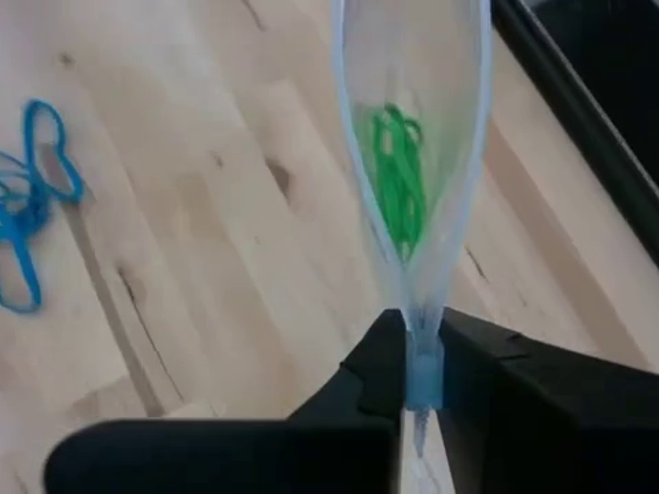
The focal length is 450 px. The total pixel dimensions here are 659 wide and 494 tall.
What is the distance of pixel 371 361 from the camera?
0.243 feet

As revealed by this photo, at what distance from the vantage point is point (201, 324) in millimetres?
283

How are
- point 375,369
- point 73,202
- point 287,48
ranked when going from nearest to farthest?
point 375,369
point 73,202
point 287,48

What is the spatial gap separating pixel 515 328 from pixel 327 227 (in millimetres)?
147

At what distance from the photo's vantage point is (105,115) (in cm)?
32.0

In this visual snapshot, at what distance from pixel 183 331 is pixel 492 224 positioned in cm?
22.2

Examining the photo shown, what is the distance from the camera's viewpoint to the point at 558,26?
22.22 inches

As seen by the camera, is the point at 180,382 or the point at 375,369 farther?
the point at 180,382

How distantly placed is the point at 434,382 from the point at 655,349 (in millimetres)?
304

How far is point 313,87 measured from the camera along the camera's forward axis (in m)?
0.339

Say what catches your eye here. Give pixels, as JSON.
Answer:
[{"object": "blue bands", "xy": [7, 206]}, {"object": "green bands", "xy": [398, 173]}]

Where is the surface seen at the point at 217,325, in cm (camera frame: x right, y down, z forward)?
(-6.9, 4.9, 28.3)

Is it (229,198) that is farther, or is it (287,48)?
(287,48)

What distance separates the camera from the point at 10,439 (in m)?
0.259

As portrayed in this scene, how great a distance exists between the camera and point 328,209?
1.020ft

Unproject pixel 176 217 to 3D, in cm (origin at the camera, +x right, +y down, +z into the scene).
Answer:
(-10.0, -1.9, 30.2)

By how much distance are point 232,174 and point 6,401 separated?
186 mm

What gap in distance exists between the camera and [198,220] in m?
0.302
